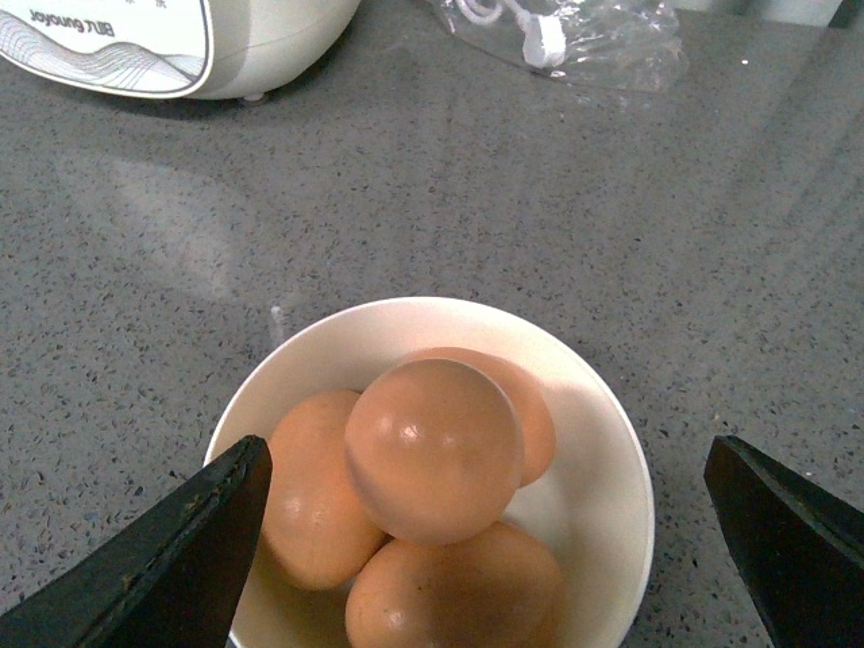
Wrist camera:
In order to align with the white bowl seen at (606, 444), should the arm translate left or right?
right

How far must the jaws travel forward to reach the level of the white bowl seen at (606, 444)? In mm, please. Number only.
43

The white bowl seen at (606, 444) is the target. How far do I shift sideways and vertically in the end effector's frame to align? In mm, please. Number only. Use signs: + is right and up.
[43, -37]

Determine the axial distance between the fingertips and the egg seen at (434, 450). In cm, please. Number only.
0.7

